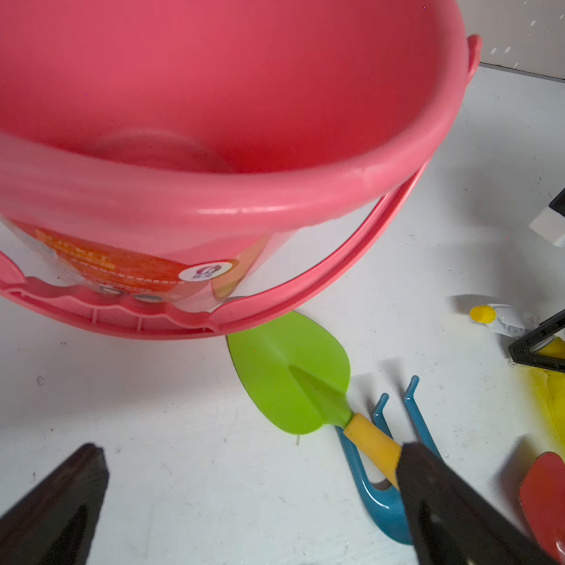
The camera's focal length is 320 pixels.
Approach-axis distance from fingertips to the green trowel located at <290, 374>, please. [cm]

11.5 centimetres

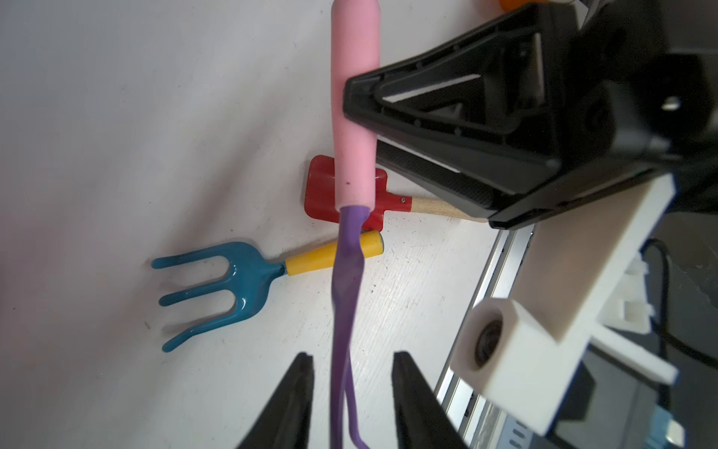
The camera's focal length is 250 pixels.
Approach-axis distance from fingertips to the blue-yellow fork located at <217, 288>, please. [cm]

12.7 centimetres

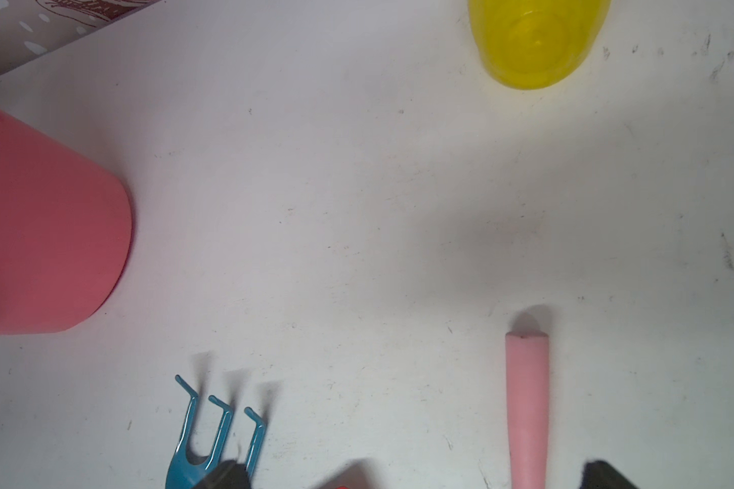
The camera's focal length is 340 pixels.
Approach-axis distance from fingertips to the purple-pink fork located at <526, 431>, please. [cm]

7.6 centimetres

